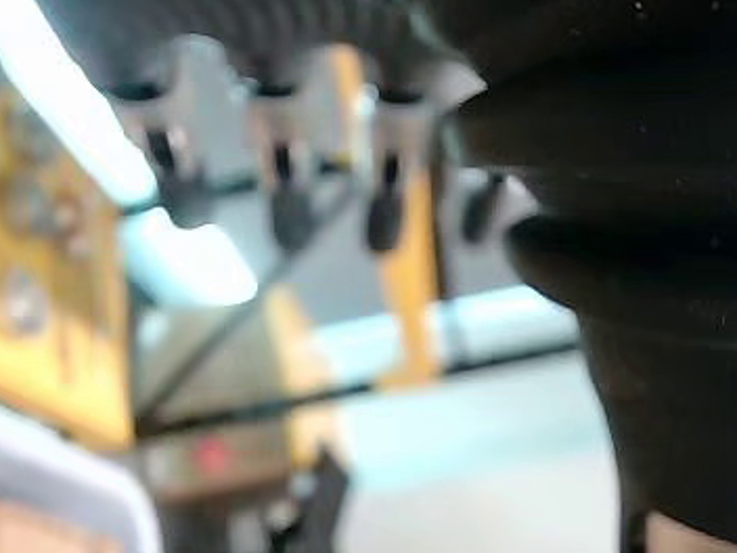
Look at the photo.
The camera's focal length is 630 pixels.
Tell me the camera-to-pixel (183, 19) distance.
It's roughly 3.8 inches from the lens.
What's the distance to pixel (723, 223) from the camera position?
Looks like 2.0 inches.
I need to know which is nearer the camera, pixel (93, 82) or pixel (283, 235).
That would be pixel (93, 82).
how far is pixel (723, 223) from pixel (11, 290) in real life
28.9 inches
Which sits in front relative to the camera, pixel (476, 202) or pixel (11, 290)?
Pixel (476, 202), by the look of it.
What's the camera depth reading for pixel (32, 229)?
29.1 inches from the camera.
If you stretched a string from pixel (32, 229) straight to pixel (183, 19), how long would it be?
~29.4 inches
